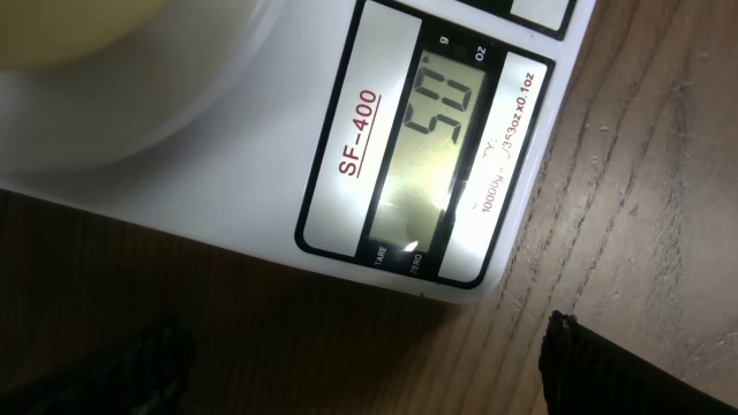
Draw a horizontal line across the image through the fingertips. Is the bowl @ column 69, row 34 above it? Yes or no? Yes.
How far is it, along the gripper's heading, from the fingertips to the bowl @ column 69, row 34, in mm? Roughly 11 millimeters ahead of the tips.
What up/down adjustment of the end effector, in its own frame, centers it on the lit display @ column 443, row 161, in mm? Shift 38 millimeters up.
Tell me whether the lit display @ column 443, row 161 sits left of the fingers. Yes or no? no
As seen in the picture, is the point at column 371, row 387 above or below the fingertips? In the picture, the point at column 371, row 387 is below the fingertips.
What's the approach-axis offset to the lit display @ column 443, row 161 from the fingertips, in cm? 2.7 centimeters from the fingertips.
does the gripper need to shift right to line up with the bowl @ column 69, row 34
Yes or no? no
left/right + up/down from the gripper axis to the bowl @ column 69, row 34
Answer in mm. Go 59 millimeters left and 71 millimeters up.
